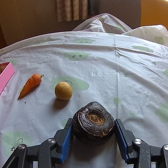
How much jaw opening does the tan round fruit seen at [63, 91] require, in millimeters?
25 mm
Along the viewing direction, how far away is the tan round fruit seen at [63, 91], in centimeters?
13.5 cm
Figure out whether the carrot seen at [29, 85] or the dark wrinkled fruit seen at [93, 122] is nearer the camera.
The dark wrinkled fruit
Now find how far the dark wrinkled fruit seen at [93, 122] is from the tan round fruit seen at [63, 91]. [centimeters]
6.3 cm
